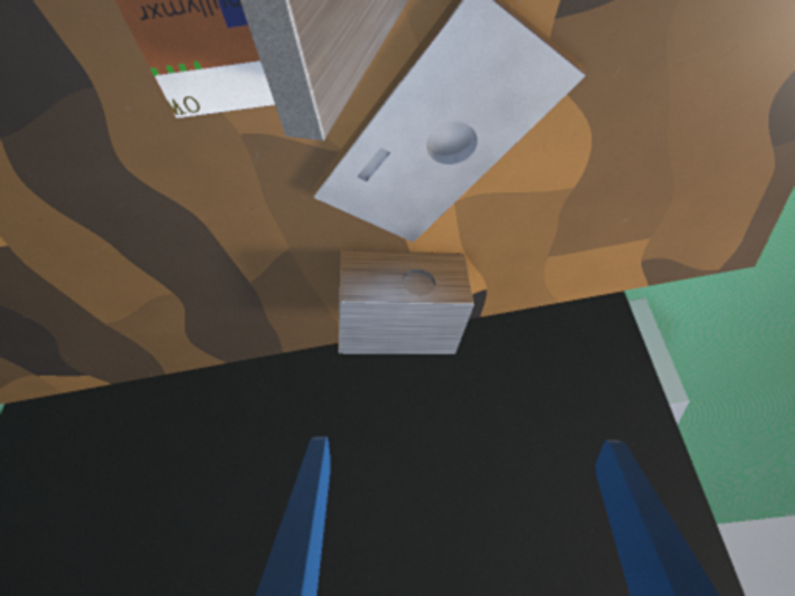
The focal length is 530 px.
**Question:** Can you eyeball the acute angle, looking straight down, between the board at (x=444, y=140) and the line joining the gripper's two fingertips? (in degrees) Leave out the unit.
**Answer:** 55

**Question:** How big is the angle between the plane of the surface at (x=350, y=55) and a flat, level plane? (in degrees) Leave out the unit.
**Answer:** 69

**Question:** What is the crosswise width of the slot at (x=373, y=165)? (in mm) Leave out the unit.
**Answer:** 6

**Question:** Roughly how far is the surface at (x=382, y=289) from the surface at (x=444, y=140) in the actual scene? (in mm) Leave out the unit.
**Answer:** 95

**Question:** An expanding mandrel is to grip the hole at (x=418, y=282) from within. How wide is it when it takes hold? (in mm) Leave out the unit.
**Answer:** 21

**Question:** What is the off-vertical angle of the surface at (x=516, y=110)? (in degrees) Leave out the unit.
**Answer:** 90

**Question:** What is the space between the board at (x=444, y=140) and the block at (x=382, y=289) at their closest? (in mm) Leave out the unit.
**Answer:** 18

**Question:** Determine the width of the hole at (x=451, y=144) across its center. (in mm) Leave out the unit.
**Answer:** 25

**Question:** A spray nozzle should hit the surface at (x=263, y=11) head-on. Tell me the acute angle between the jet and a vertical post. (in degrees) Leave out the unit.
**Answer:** 21

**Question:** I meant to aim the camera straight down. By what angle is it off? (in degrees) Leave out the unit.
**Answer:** 54

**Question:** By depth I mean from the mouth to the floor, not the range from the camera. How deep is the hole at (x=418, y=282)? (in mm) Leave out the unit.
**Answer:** 3

